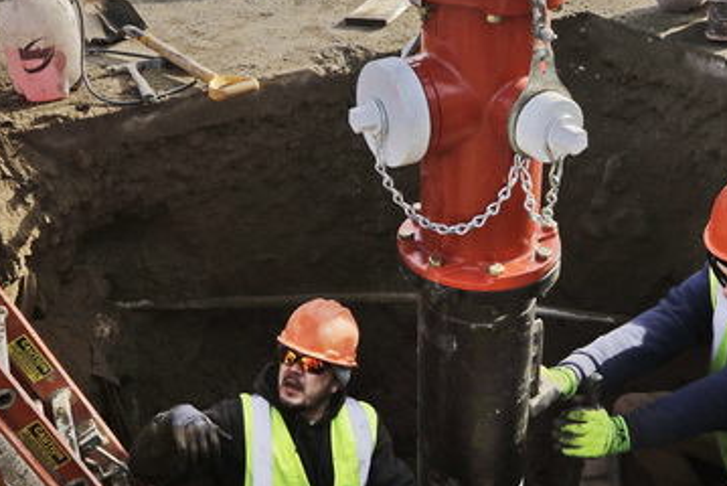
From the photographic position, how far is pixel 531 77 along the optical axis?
6.06ft

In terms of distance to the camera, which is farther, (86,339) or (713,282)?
(86,339)

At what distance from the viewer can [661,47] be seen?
13.5ft

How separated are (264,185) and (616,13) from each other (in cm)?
192

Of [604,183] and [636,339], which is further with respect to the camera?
[604,183]

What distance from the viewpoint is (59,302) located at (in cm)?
392

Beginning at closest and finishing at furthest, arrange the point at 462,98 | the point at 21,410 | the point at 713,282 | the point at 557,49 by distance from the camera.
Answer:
1. the point at 462,98
2. the point at 21,410
3. the point at 713,282
4. the point at 557,49

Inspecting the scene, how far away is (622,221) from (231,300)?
183 centimetres

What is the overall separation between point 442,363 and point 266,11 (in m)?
3.10

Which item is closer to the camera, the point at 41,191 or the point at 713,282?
the point at 713,282

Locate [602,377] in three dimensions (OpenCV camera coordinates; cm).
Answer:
(77, 43, 301)

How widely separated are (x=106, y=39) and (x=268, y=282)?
53.8 inches

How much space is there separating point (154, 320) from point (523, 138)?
9.29ft

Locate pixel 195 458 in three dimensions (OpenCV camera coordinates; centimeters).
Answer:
(-46, 59, 277)

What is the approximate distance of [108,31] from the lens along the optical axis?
453cm

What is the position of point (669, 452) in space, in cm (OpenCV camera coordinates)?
(119, 81, 366)

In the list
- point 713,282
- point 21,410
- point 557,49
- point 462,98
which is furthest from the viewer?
point 557,49

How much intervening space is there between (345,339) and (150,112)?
4.83ft

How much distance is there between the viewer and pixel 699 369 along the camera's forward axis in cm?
425

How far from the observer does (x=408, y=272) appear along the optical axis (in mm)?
2211

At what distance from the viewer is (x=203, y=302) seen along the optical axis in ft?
14.2

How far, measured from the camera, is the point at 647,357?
3.12 metres

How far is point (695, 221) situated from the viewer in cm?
411
